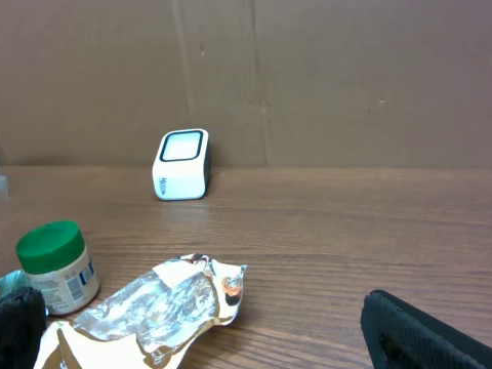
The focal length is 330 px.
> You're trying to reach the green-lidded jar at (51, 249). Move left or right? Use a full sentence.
The green-lidded jar at (51, 249) is positioned to the gripper's left.
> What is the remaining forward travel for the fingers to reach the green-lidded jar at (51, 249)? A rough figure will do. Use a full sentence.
To be level with the green-lidded jar at (51, 249), the gripper must still advance 20 cm.
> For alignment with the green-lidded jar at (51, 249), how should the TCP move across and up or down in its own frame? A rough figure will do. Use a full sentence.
The sideways and vertical offset from the gripper's axis to the green-lidded jar at (51, 249) is 15 cm left and 13 cm down.
